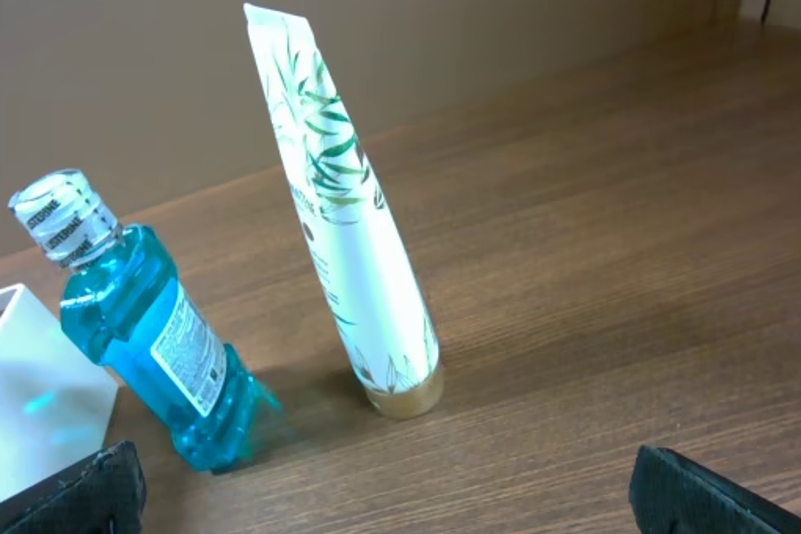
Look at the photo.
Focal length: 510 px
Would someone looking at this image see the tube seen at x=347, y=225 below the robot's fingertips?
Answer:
no
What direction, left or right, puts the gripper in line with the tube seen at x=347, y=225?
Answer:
left
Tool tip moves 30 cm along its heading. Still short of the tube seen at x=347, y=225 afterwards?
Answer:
no
